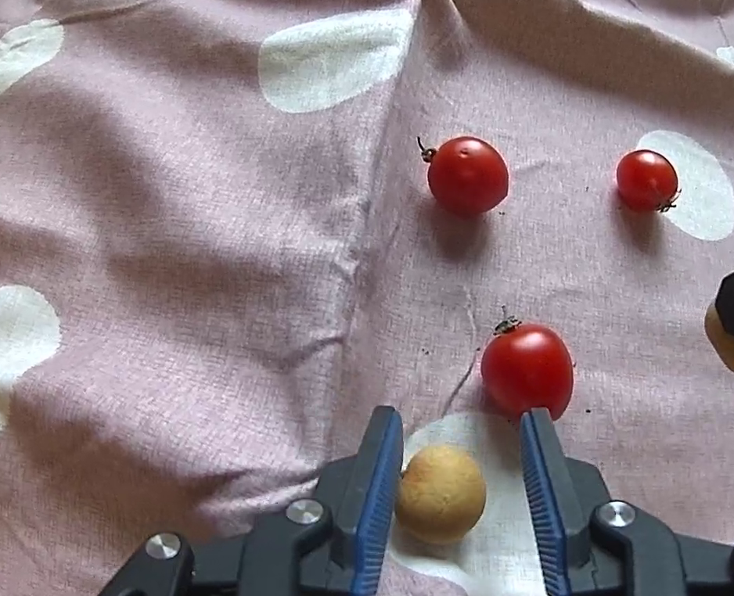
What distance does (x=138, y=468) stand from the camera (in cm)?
10.7

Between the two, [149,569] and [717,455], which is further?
[717,455]

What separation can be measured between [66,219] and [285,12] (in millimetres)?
136

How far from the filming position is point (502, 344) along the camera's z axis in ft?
0.45

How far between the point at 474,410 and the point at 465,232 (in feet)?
0.22

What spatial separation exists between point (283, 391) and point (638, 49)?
247 mm

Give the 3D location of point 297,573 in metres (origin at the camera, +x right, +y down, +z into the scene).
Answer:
(-0.013, 0.043, 0.067)

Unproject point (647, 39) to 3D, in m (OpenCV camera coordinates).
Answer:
(0.147, -0.147, 0.204)

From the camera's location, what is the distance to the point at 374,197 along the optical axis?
15.1 cm

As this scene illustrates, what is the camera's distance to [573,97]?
21.4cm

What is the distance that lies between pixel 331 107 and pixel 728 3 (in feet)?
1.34

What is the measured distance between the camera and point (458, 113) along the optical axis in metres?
0.20

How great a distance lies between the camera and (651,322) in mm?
165

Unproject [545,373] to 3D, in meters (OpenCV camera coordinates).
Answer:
(0.051, 0.022, 0.131)

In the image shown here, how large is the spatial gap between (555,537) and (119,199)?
0.17 m

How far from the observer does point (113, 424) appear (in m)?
0.11

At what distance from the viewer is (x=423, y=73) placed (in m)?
0.20

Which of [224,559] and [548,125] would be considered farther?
[548,125]

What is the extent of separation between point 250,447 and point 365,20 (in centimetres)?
17.0

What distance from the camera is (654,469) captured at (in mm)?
140

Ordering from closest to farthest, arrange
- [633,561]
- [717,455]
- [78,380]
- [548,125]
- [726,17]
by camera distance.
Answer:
[633,561] < [78,380] < [717,455] < [548,125] < [726,17]

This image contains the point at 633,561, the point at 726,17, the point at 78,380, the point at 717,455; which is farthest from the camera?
the point at 726,17

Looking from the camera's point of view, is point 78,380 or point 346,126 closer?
point 78,380
